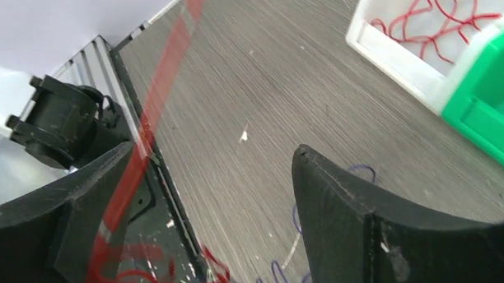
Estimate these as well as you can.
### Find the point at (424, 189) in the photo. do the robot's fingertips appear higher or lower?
Higher.

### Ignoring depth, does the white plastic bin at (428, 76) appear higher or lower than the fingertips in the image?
Higher.

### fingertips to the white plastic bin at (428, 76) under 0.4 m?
Yep.

